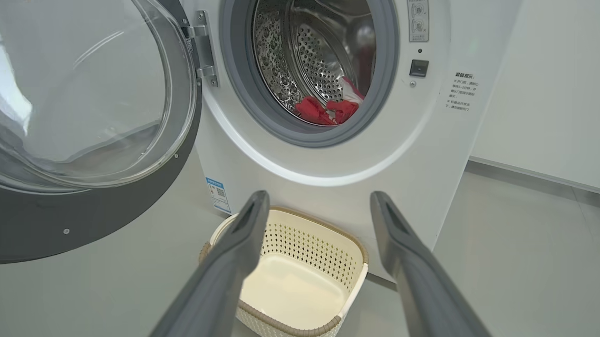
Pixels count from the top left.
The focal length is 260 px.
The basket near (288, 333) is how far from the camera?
Close to 37 cm.

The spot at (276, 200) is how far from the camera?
Close to 57 cm.

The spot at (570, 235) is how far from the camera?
Close to 66 cm.

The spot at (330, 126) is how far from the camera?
Close to 49 cm.

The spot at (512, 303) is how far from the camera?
Close to 50 cm.

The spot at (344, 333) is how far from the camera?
Close to 46 cm.

